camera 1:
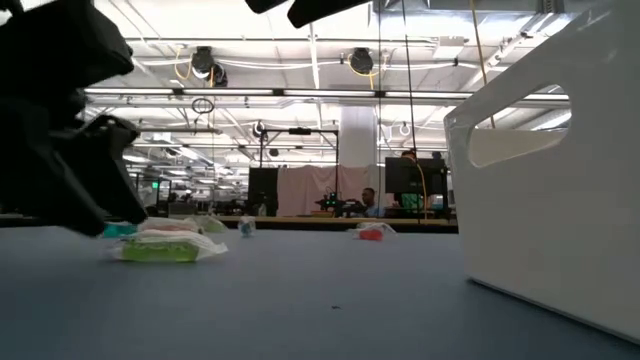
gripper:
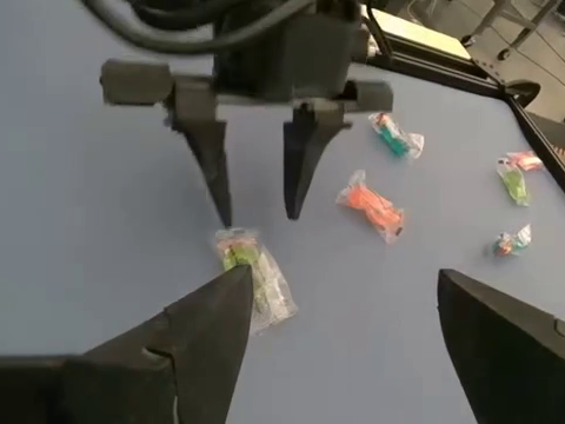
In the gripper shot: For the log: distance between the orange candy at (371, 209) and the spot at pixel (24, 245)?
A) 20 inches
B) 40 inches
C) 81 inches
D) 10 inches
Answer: D
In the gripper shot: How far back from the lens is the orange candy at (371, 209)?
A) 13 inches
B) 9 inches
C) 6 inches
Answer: A
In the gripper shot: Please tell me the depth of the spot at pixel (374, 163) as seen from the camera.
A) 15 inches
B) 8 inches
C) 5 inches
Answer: A
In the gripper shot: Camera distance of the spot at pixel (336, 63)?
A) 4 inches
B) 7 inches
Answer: B
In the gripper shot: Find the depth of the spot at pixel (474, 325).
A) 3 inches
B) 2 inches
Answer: A
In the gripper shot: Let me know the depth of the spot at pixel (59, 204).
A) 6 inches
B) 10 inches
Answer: B
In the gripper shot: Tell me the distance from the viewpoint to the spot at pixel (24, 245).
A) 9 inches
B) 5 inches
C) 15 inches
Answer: A
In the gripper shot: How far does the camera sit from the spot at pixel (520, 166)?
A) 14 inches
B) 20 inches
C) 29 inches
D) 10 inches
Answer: B
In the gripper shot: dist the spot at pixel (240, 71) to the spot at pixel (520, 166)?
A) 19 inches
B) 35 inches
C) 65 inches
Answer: A
